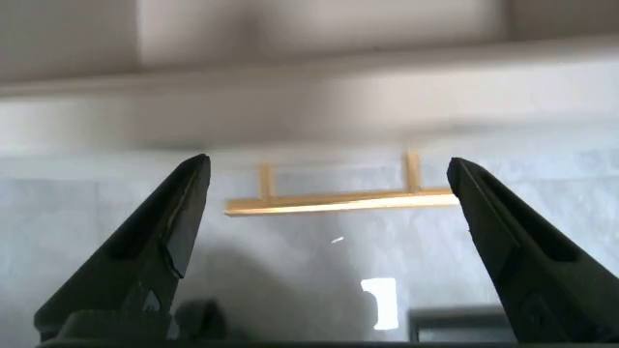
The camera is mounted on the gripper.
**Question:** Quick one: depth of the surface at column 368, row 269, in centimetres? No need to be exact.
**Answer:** Depth: 27 centimetres.

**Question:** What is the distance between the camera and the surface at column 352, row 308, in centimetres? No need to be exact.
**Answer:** 27 centimetres or so.

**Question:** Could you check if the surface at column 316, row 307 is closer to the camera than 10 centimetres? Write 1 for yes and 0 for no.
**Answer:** 0

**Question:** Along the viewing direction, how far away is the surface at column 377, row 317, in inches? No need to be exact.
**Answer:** 10 inches or so.

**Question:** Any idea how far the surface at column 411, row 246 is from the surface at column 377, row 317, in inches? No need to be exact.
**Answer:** approx 3 inches

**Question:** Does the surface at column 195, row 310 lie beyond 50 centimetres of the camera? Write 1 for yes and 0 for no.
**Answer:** 0

